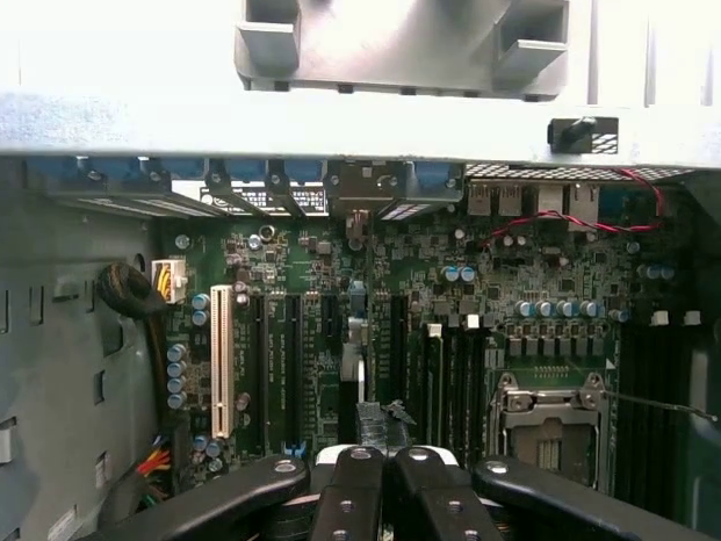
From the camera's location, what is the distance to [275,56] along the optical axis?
26.4 centimetres

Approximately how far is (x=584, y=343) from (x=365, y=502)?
232mm

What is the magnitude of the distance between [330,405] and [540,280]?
147mm

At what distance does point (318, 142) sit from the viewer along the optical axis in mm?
118

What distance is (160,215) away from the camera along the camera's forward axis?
0.24 meters

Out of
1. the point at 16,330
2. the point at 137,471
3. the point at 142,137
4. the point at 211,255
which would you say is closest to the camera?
the point at 142,137

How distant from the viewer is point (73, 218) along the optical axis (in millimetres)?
183

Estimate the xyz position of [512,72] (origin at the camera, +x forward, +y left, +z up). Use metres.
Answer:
(0.277, -0.092, 0.120)

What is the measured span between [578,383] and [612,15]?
23.8cm

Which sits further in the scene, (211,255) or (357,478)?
(211,255)

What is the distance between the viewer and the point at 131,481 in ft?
0.70

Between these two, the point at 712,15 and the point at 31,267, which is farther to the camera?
the point at 712,15

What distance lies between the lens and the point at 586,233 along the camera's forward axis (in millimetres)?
273

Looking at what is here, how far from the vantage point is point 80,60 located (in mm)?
270

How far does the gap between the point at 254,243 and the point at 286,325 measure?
0.05 m

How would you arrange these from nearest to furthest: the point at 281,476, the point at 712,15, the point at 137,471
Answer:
the point at 281,476 → the point at 137,471 → the point at 712,15

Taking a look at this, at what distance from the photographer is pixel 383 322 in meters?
0.27

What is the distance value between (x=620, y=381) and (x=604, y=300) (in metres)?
0.05

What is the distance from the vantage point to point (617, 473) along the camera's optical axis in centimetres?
28.4

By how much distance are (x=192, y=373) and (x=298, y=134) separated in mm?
194

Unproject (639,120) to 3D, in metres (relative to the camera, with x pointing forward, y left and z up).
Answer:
(0.124, -0.076, 0.041)

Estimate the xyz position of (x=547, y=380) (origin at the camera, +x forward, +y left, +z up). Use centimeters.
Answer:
(27.9, -11.5, -6.7)

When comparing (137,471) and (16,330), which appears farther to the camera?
(137,471)
